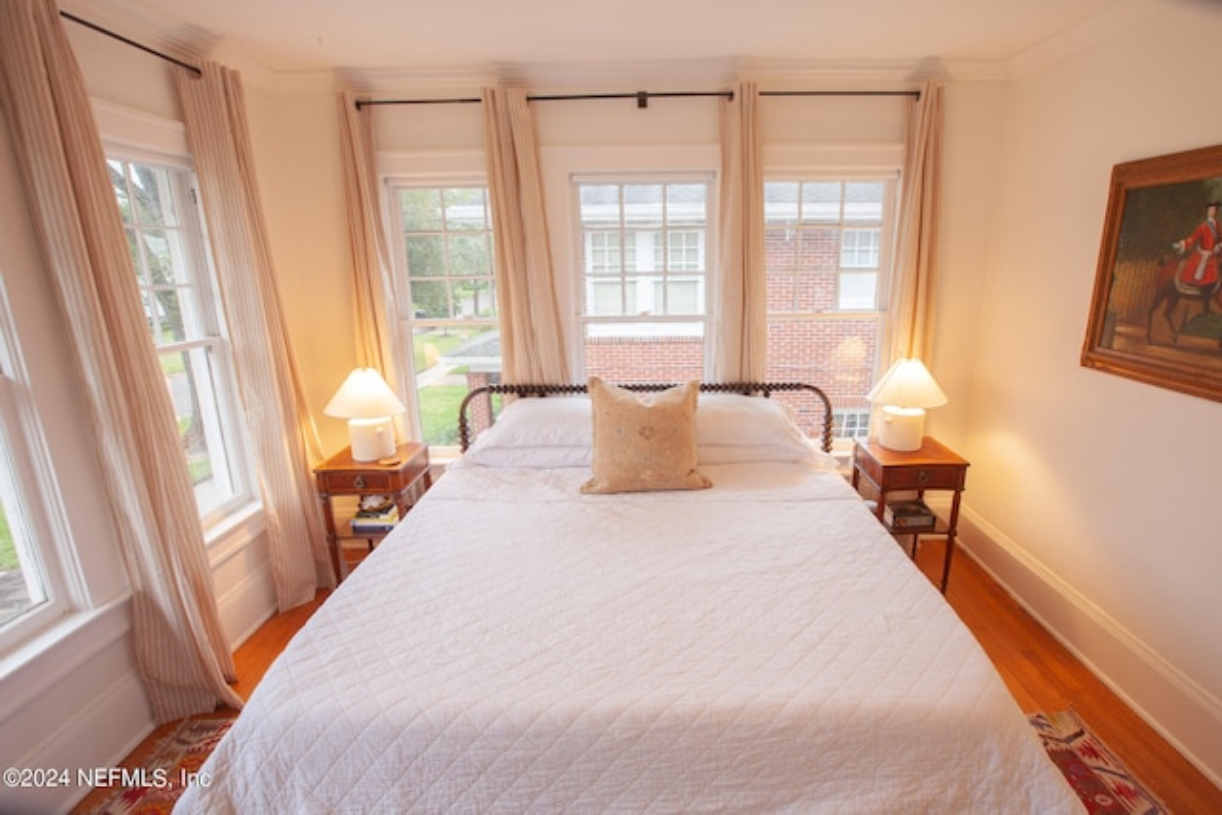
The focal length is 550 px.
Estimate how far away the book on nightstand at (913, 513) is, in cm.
272.7
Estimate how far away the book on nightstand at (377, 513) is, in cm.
279.1
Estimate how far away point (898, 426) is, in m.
2.744
